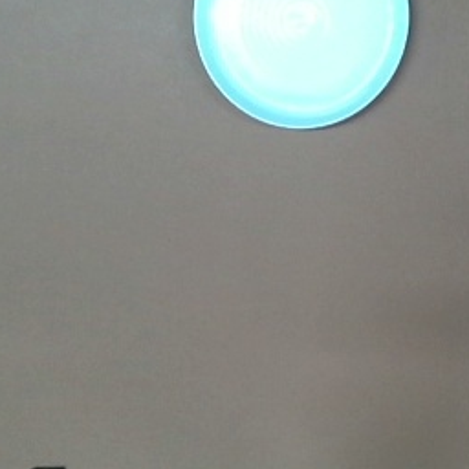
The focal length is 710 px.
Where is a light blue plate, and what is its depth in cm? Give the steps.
Location: (303, 6)
Edges: (195, 16), (409, 16)
Span in pixels = 409 - 195 = 214 px
True span ≈ 18.4 cm
Depth = focal length · true span / span in pixels = 710 · 18.4 / 214 = 61.0 cm
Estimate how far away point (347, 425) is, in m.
0.703
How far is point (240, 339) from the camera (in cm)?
69.1
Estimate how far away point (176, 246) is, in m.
0.676
